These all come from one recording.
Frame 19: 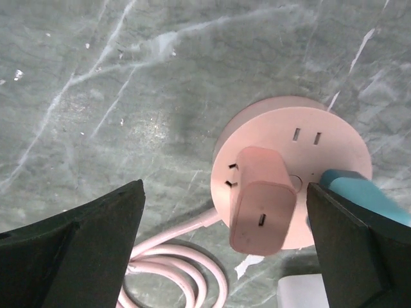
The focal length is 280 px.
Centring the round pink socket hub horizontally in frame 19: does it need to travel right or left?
Left
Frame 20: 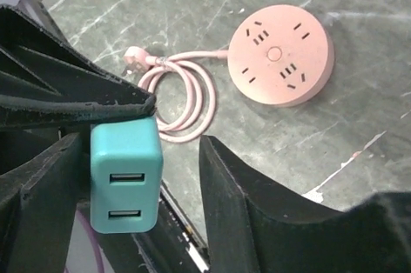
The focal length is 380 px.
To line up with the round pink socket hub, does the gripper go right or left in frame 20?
Right
